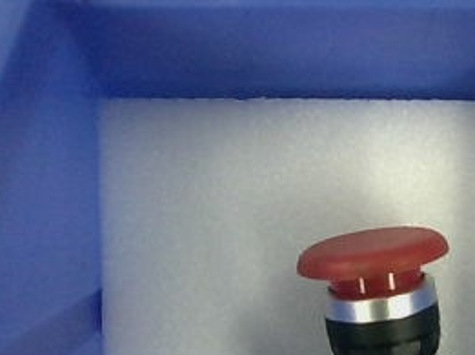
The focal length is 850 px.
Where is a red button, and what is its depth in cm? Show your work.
Position in the image: (373, 263)
Endpoints: (299, 271), (440, 255)
Size in the image = √((440 - 299)² + (271 - 255)²) = 142 px
True size ≈ 3.6 cm
Depth = focal length · true size / size in the image = 850 · 3.6 / 142 = 21.5 cm
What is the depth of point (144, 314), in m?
0.237
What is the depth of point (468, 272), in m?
0.241
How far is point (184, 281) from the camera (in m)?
0.237
